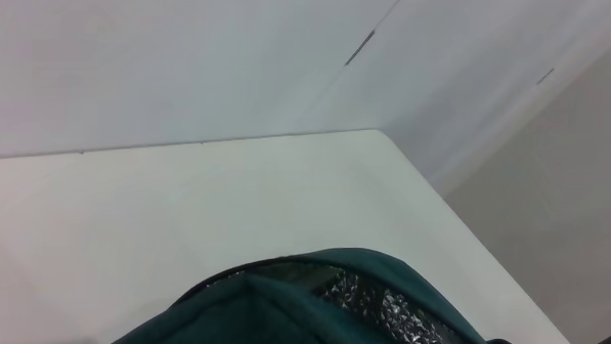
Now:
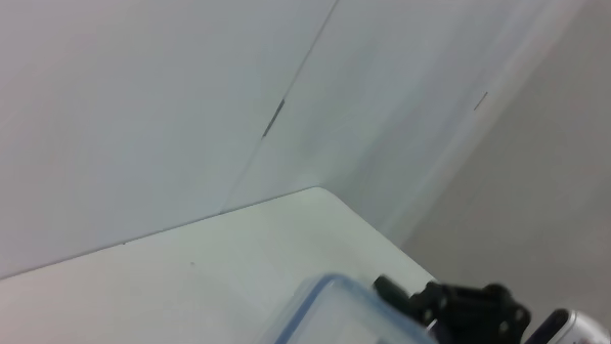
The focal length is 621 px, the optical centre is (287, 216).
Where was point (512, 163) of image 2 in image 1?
[559, 146]
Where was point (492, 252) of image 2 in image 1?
[521, 231]
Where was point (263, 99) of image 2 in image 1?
[357, 26]
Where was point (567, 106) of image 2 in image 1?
out of view
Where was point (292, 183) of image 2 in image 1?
[356, 120]
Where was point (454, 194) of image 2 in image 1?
[495, 167]
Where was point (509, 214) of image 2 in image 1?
[545, 196]
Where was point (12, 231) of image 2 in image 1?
[115, 106]
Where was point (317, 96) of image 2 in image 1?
[404, 34]
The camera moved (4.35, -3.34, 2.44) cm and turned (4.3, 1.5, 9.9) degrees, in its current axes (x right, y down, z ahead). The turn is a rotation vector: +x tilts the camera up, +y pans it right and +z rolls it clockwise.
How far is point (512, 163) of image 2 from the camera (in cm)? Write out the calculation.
Match in image 1: (559, 146)
Lens distortion: small
Corrected for the turn = (559, 146) rotated by (-4.3, -1.5, -9.9) degrees = (526, 150)
Shift in x = 526 - 512 = 14 px
Pixels from centre = 526 - 287 = 239 px
Depth = (focal length · move right - pixels from centre · move ahead) / shift = (621 · 4.35 - 239 · 2.44) / 14 = (2701.35 - 583.16) / 14 = 2118.19 / 14 = 151.3 cm
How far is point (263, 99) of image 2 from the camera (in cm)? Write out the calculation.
Match in image 1: (357, 26)
Lens distortion: small
Corrected for the turn = (357, 26) rotated by (-4.3, -1.5, -9.9) degrees = (310, 68)
Shift in x = 310 - 263 = 47 px
Pixels from centre = 310 - 287 = 23 px
Depth = (focal length · move right - pixels from centre · move ahead) / shift = (621 · 4.35 - 23 · 2.44) / 47 = (2701.35 - 56.12) / 47 = 2645.23 / 47 = 56.3 cm
